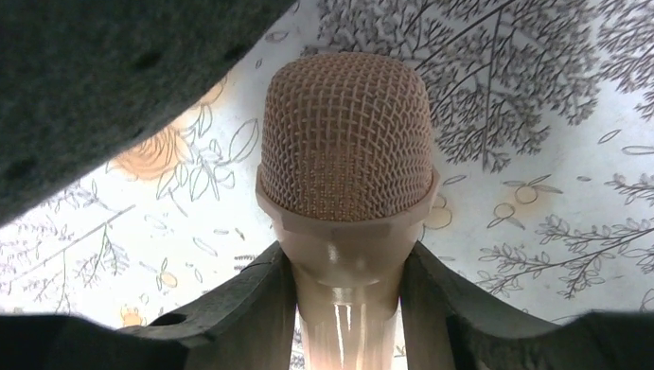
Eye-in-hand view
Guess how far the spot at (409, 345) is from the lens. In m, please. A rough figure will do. That's 0.12 m.
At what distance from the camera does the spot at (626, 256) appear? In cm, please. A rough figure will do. It's about 13 cm away.
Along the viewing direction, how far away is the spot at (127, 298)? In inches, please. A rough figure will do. Roughly 9 in from the viewpoint.
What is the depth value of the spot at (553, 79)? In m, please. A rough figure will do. Around 0.11 m.
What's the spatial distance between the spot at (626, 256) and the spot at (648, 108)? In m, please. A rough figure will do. Estimated: 0.05 m.
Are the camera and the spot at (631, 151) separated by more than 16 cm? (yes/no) no
